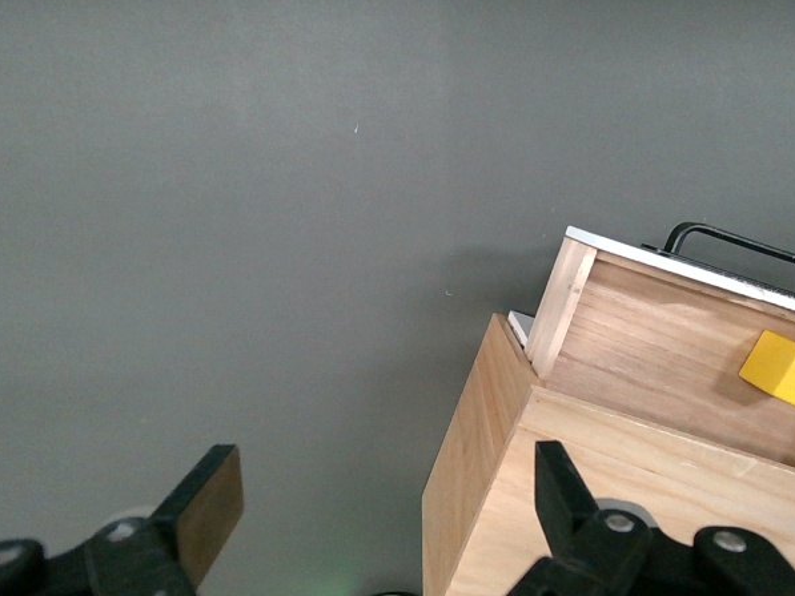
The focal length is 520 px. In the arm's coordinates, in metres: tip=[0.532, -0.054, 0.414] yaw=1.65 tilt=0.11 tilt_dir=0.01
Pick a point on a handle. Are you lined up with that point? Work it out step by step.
Handle: at (751, 244)
Where the gripper would land: (415, 263)
Error right in the image ≈ 0.281 m
Error up in the image ≈ 0.034 m
Image right, in the arm's axes = (cos(yaw), sin(yaw)) = (cos(1.65), sin(1.65)) = (-0.079, 0.997)
Image up, in the arm's axes = (-sin(yaw), cos(yaw)) = (-0.997, -0.079)
Move = error right × image right + error up × image up = 0.281 × (-0.079, 0.997) + 0.034 × (-0.997, -0.079) = (-0.056, 0.277) m
Target = tip + move = (0.532, -0.054) + (-0.056, 0.277) = (0.476, 0.223) m
Length of the move = √((-0.056)² + 0.277²) = 0.283 m
Lined up (within 0.02 m)? 0.283 ≥ 0.02, so no
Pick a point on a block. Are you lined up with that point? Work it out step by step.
Block: at (791, 371)
Where the gripper would land: (415, 263)
Error right in the image ≈ 0.311 m
Error up in the image ≈ -0.070 m
Image right, in the arm's axes = (cos(yaw), sin(yaw)) = (cos(1.65), sin(1.65)) = (-0.079, 0.997)
Image up, in the arm's axes = (-sin(yaw), cos(yaw)) = (-0.997, -0.079)
Move = error right × image right + error up × image up = 0.311 × (-0.079, 0.997) + (-0.070) × (-0.997, -0.079) = (0.045, 0.316) m
Target = tip + move = (0.532, -0.054) + (0.045, 0.316) = (0.577, 0.262) m
Length of the move = √(0.045² + 0.316²) = 0.319 m
Lined up (within 0.02 m)? 0.319 ≥ 0.02, so no
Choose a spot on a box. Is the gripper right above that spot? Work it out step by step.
Box: at (493, 490)
Where the gripper would land: (415, 263)
Error right in the image ≈ 0.061 m
Error up in the image ≈ -0.149 m
Image right, in the arm's axes = (cos(yaw), sin(yaw)) = (cos(1.65), sin(1.65)) = (-0.079, 0.997)
Image up, in the arm's axes = (-sin(yaw), cos(yaw)) = (-0.997, -0.079)
Move = error right × image right + error up × image up = 0.061 × (-0.079, 0.997) + (-0.149) × (-0.997, -0.079) = (0.144, 0.073) m
Target = tip + move = (0.532, -0.054) + (0.144, 0.073) = (0.676, 0.019) m
Length of the move = √(0.144² + 0.073²) = 0.161 m
Lined up (within 0.02 m)? 0.161 ≥ 0.02, so no
